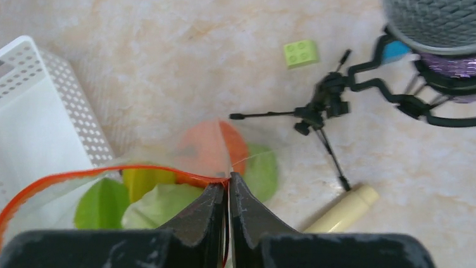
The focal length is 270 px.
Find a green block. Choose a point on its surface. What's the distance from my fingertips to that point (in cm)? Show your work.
Where the fingertips would meet: at (227, 176), depth: about 14.9 cm
Green block: at (300, 52), depth: about 39.4 cm
Ahead = object depth - fingertip depth = 39.4 - 14.9 = 24.5 cm
Right of the fingertips: about 9.9 cm
Down from the fingertips: about -14.4 cm
Straight-line distance = sqrt(ahead^2 + right^2 + down^2) = sqrt(24.5^2 + 9.9^2 + (-14.4)^2) = 30.1 cm
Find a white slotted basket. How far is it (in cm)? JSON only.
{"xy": [36, 138], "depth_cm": 47.3}
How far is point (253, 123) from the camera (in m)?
0.417
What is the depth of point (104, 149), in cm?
42.5
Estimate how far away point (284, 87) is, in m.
0.413
